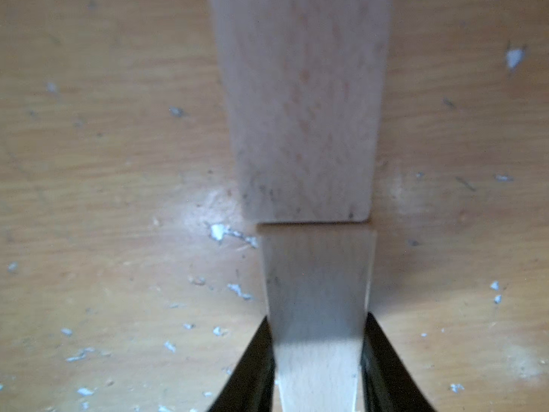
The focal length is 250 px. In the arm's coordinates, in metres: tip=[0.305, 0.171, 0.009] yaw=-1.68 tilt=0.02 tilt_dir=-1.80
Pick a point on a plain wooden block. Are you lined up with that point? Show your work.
Plain wooden block: pixel (326, 271)
Where the gripper would land: (312, 328)
Gap right in the picture ≈ 0.003 m
Gap up in the picture ≈ 0.036 m
Picture right, in the arm's axes = (cos(yaw), sin(yaw)) = (cos(-1.68), sin(-1.68)) = (-0.109, -0.994)
Picture up, in the arm's axes = (-sin(yaw), cos(yaw)) = (0.994, -0.109)
Move = gap right × picture right + gap up × picture up = 0.003 × (-0.109, -0.994) + 0.036 × (0.994, -0.109) = (0.035, -0.007) m
New position = tip + move = (0.305, 0.171) + (0.035, -0.007) = (0.340, 0.164) m
Distance to move = √(0.035² + (-0.007)²) = 0.036 m
Lined up (within 0.02 m)? 0.036 ≥ 0.02, so no
